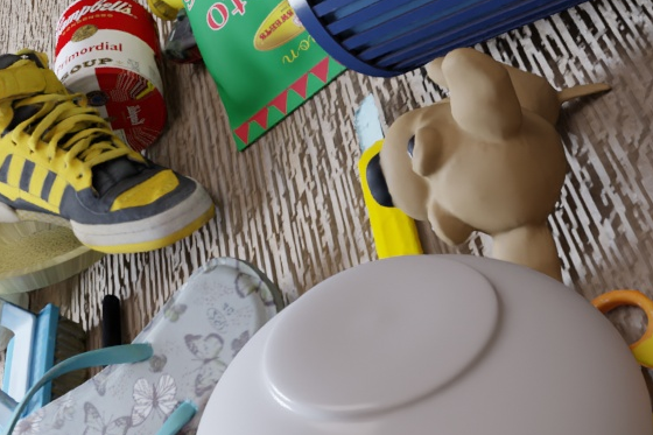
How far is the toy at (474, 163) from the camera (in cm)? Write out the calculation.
Endpoints: (386, 132), (565, 180)
Physical size ≈ 8.6 cm
Apparent size = √((565 − 386)² + (180 − 132)²) = 185 px
Focal length ≈ 1070 px
Depth = focal length × physical size / apparent size = 1070 × 8.6 / 185 = 49.7 cm
